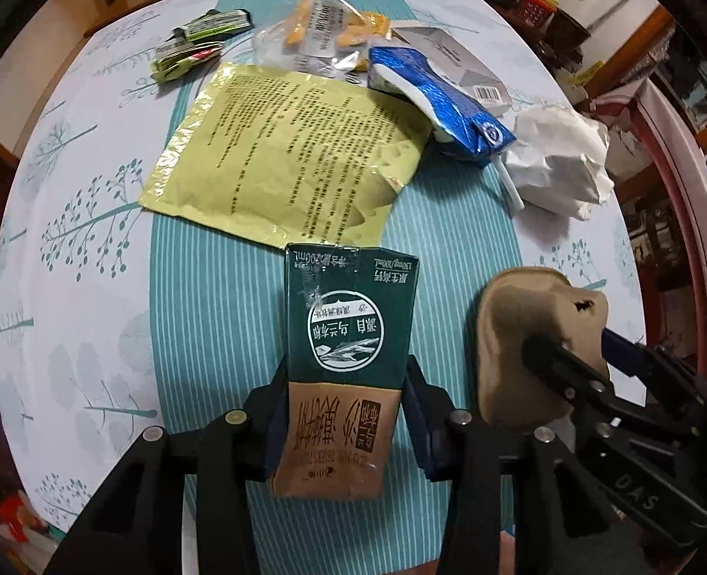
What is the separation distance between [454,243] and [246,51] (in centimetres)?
24.8

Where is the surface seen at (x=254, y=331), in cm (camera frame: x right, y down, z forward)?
(-5.4, 2.4, 15.1)

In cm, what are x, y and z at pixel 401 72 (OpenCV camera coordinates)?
(3.1, -13.5, 14.5)

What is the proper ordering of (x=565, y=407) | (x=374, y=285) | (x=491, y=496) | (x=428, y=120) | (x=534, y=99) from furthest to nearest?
(x=534, y=99)
(x=428, y=120)
(x=565, y=407)
(x=374, y=285)
(x=491, y=496)

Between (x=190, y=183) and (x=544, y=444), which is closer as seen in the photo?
(x=544, y=444)

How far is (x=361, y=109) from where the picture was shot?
166 millimetres

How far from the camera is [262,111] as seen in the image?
164 mm

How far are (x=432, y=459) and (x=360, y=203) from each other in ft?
0.442

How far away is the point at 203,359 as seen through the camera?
0.472ft

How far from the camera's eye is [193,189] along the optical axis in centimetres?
15.2

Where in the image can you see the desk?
(99, 271)

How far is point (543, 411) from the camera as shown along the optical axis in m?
0.135

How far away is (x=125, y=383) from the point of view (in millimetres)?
132

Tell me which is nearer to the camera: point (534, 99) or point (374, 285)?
point (374, 285)

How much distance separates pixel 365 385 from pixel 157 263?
0.142m

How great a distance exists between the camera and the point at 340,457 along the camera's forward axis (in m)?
0.104

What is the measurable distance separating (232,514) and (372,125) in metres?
0.198

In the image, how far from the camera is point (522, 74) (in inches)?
9.28

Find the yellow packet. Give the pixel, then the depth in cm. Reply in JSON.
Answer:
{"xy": [283, 154], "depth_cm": 16.0}
